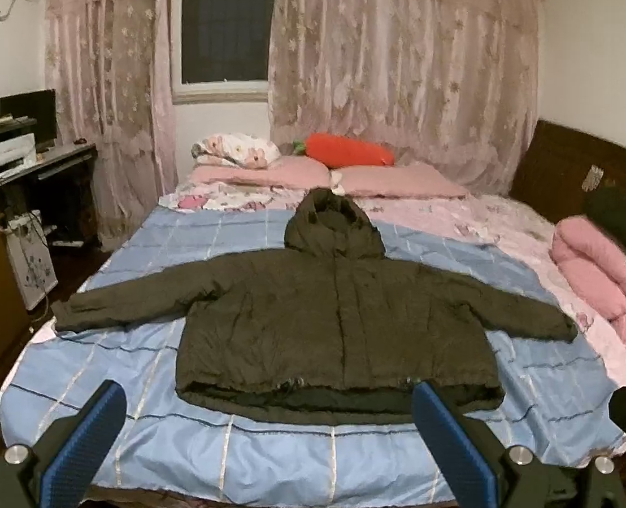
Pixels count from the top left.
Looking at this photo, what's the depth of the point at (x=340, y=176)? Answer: 5.4 ft
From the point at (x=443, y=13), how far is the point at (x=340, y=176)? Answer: 4.0 ft
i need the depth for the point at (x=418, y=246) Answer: 3.6 ft
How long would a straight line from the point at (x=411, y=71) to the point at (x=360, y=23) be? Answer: 1.3 ft
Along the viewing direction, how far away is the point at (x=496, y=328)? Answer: 2.4 ft
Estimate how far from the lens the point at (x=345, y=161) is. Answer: 5.9 ft
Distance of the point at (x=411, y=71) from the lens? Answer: 5.6 ft
